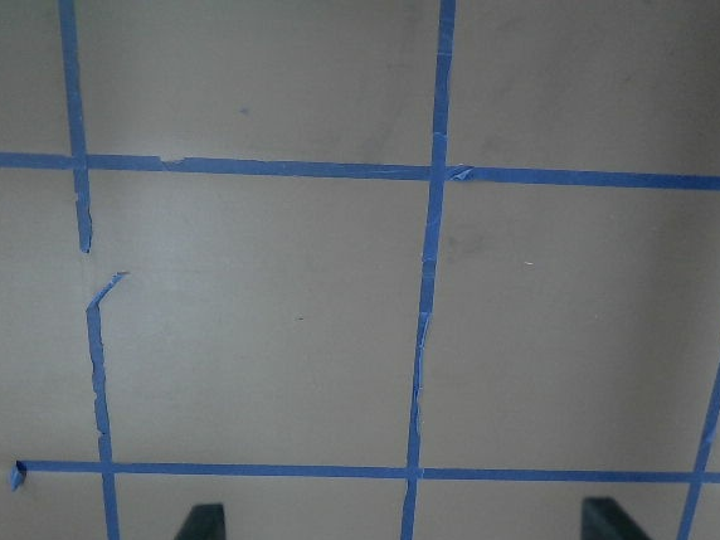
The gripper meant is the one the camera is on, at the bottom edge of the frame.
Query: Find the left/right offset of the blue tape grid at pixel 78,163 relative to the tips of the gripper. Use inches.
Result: left 7.9 in
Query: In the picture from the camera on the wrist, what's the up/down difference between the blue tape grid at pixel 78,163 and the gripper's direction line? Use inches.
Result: up 5.0 in
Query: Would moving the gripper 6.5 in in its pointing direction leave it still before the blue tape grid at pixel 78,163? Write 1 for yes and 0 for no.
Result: 1
